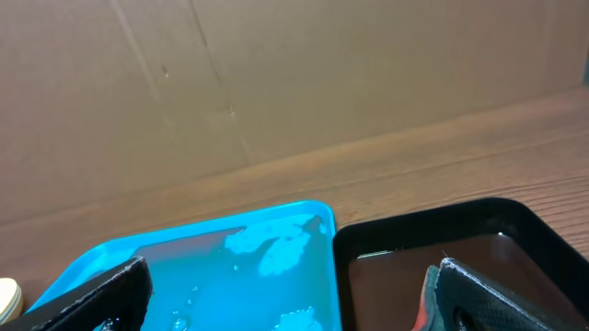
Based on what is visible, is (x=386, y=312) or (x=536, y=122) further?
(x=536, y=122)

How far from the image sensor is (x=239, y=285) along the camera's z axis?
345 mm

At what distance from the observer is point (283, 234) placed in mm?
405

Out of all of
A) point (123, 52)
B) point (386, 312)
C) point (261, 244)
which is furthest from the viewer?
point (123, 52)

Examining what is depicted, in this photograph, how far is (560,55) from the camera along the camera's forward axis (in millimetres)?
531

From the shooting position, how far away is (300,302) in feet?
0.989

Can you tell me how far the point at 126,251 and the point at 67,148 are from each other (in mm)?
361

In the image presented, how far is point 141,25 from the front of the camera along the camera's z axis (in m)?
0.552

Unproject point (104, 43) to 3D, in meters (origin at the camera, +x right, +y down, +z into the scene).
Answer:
(-0.361, -0.233, 0.570)

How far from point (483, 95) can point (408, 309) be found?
0.482 meters

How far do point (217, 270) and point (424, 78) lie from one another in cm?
49.1

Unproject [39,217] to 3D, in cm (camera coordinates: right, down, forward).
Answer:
(-63.2, 13.3, 73.9)

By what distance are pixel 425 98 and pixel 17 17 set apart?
2.596 feet

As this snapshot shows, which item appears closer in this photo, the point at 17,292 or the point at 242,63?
the point at 17,292

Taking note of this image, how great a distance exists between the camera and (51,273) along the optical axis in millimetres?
488

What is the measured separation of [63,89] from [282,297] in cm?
62.9

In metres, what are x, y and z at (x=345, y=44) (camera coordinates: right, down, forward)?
(0.098, -0.219, 0.545)

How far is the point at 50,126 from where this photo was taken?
2.143 ft

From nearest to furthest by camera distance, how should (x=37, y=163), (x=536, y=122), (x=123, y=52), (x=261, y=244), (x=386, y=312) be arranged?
(x=386, y=312) < (x=261, y=244) < (x=536, y=122) < (x=123, y=52) < (x=37, y=163)

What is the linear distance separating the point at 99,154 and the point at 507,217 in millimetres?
759

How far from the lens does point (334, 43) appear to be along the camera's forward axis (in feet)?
1.789

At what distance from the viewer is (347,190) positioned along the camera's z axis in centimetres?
46.4

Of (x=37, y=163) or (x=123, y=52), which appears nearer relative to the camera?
(x=123, y=52)
